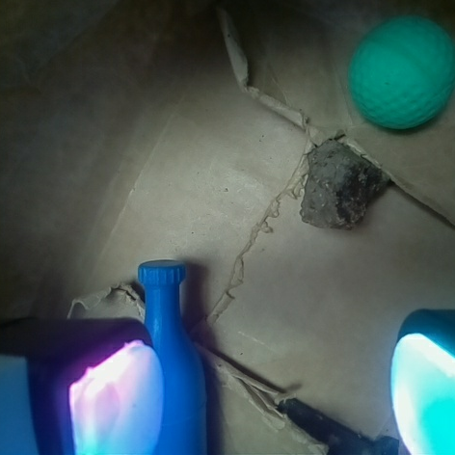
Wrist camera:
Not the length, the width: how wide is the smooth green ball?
Approximately 0.038 metres
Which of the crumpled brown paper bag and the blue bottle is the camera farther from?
The crumpled brown paper bag
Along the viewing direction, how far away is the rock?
Approximately 0.107 metres
